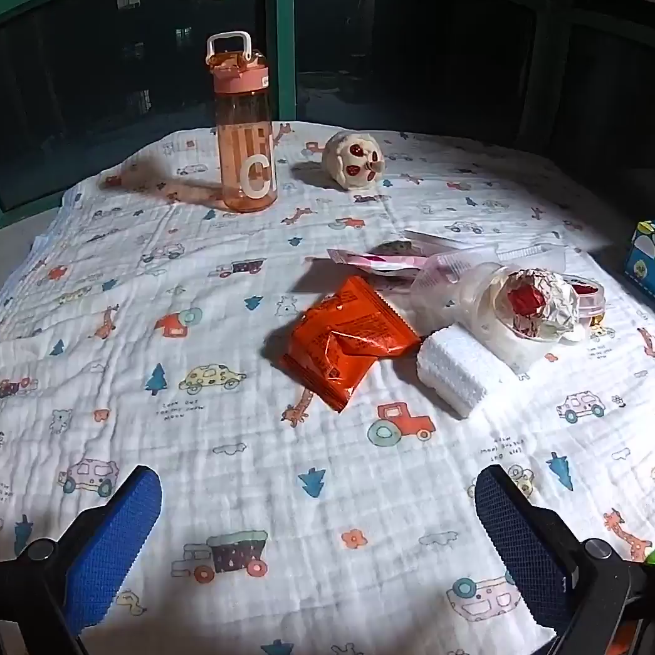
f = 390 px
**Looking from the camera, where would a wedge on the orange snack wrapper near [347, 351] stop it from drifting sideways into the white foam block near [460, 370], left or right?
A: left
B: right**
B

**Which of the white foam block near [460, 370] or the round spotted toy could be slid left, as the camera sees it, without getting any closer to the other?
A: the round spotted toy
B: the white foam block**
A

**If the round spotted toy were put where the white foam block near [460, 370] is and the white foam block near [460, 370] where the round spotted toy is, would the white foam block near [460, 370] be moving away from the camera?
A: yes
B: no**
A

